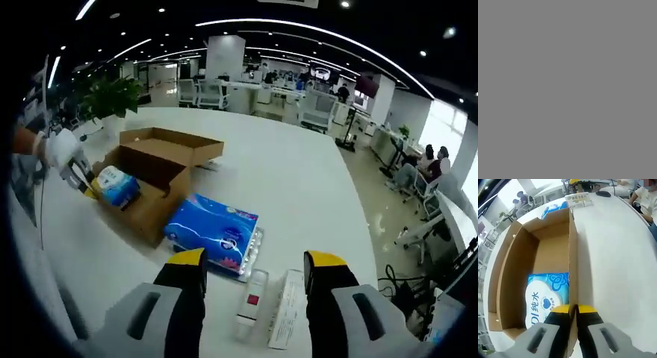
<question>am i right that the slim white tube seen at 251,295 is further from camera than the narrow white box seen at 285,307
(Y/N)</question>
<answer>Y</answer>
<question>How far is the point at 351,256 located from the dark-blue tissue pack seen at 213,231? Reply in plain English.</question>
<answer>A string stretched from the point at 351,256 to the dark-blue tissue pack seen at 213,231 would measure 30.3 centimeters.</answer>
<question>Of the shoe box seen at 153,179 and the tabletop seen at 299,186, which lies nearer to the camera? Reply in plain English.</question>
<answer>Measured from the camera, the closer of the shoe box seen at 153,179 and the tabletop seen at 299,186 is the shoe box.</answer>
